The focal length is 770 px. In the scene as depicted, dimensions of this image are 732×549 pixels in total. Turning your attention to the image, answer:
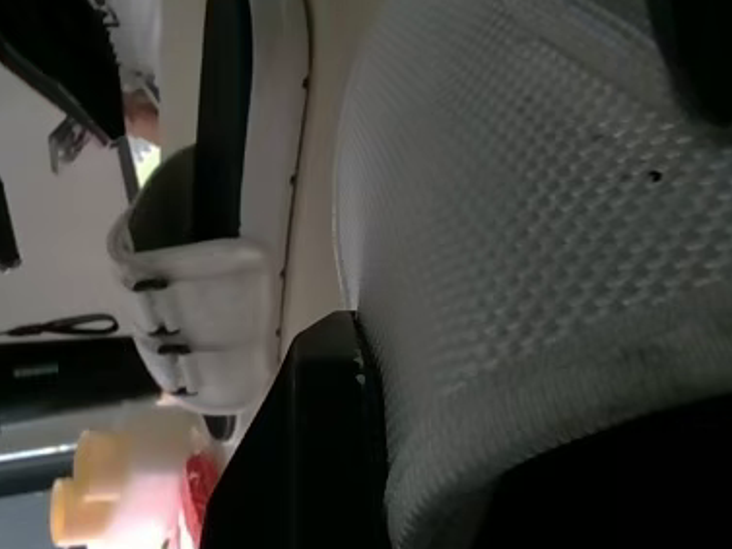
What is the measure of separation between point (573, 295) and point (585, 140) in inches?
0.55

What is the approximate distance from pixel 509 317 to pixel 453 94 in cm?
2.9

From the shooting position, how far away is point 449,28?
0.090 metres

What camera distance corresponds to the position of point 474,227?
0.229 ft

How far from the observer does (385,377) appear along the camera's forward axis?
0.070 metres

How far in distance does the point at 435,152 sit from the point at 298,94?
0.201 meters

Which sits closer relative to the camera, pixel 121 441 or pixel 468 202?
pixel 468 202

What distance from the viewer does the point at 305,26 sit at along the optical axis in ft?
0.880

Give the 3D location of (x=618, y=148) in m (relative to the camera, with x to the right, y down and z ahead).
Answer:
(0.021, -0.010, 0.064)

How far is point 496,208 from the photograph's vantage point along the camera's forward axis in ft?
0.224

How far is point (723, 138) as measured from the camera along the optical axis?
0.203ft

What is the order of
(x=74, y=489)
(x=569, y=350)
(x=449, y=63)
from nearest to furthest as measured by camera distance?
(x=569, y=350), (x=449, y=63), (x=74, y=489)

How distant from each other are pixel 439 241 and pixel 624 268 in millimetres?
18

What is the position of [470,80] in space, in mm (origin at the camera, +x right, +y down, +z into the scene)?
(11, -20, 80)

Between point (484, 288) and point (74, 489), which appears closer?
point (484, 288)

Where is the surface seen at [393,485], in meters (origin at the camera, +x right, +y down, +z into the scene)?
(0.002, 0.017, 0.062)

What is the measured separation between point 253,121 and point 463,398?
0.731 feet

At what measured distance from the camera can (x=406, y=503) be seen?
0.197 ft

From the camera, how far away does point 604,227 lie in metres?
0.062

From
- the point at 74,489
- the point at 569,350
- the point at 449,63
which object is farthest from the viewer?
the point at 74,489

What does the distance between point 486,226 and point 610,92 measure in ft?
0.050

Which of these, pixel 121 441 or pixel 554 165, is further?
pixel 121 441

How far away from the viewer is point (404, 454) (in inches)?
2.45
